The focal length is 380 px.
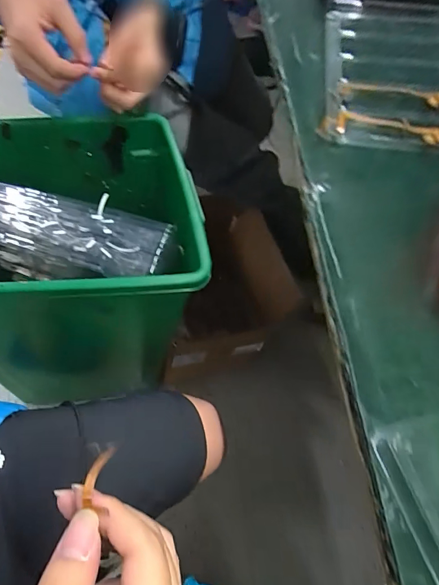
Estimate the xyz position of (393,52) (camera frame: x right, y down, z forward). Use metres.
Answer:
(0.177, -0.247, 0.524)

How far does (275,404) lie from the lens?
1.019m

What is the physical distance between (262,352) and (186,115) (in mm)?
568

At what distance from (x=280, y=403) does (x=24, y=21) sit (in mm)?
909

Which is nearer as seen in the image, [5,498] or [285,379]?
[5,498]

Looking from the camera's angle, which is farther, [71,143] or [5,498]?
[71,143]

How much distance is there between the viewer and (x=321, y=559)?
2.762 feet

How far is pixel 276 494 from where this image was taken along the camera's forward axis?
95.6 cm

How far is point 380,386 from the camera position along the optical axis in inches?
11.28

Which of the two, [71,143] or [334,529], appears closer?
[71,143]

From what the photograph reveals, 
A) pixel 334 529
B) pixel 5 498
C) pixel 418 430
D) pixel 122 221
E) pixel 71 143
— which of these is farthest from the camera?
pixel 334 529

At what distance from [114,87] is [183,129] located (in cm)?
30.6

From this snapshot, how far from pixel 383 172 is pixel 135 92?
33.2 centimetres

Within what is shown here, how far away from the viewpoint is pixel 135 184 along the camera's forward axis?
2.302ft

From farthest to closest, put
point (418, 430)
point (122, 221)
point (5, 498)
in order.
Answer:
point (122, 221), point (5, 498), point (418, 430)

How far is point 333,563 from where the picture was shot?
2.731 ft

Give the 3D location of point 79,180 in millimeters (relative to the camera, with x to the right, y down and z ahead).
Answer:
(-254, -183, 678)

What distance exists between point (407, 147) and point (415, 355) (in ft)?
0.719

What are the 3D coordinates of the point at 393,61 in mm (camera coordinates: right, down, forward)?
(174, -233, 513)

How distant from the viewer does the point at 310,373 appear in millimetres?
997

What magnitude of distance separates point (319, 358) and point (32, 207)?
738 mm

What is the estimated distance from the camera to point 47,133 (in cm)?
60.2

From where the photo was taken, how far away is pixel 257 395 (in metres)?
1.030
